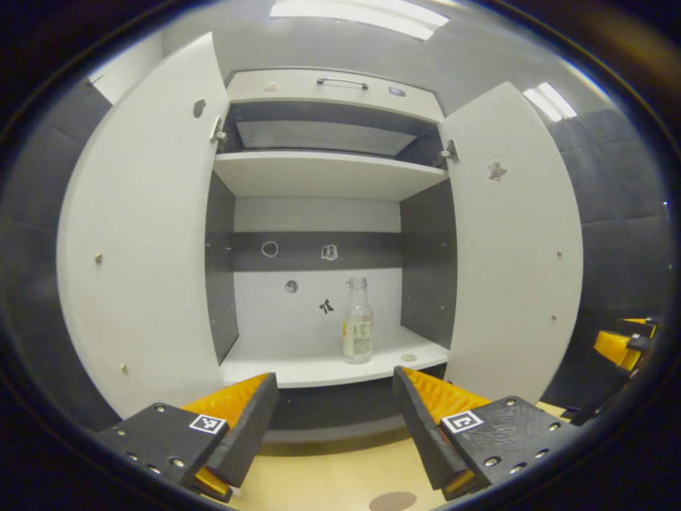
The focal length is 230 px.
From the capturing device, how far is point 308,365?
0.403 metres

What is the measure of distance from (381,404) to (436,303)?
34.1cm

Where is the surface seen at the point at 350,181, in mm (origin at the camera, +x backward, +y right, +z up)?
(-516, 24, 202)

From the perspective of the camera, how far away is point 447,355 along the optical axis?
410 mm

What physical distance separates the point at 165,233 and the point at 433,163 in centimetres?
55.6

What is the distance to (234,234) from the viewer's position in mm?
570

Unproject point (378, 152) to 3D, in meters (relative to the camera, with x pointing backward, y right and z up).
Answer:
(-0.645, 0.122, 0.369)

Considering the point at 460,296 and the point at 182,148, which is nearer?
the point at 182,148

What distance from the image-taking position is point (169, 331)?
7.43 inches

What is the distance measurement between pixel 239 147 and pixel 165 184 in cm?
38.6

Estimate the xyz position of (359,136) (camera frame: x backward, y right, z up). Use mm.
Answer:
(-541, 54, 369)

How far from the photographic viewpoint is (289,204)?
0.613 m

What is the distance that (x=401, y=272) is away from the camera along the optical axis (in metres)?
0.685

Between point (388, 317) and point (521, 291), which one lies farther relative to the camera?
point (388, 317)

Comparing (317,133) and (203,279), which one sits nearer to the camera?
(203,279)

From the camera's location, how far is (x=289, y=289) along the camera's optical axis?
604mm

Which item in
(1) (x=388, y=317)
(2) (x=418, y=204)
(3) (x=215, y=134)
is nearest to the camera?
(3) (x=215, y=134)

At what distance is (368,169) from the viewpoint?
0.447m

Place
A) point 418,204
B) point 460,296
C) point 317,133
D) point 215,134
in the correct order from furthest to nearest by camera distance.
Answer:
point 418,204, point 317,133, point 460,296, point 215,134

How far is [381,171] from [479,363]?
48.6 cm

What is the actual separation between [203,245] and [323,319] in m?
0.416

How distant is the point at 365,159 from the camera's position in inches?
16.31

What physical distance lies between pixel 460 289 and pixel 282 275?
17.50 inches
